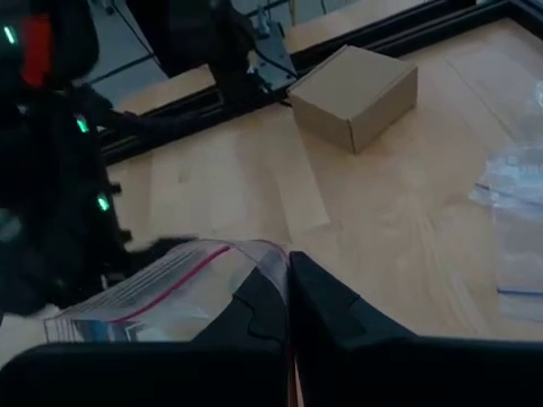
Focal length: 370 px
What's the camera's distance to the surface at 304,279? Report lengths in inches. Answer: 3.2 in.
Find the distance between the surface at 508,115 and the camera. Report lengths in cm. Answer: 39.9 cm.
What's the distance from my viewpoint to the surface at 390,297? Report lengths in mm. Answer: 319 mm.
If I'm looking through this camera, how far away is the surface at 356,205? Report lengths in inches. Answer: 15.2 in.
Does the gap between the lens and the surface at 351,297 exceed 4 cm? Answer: Yes.
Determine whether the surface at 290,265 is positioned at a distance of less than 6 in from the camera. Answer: Yes.
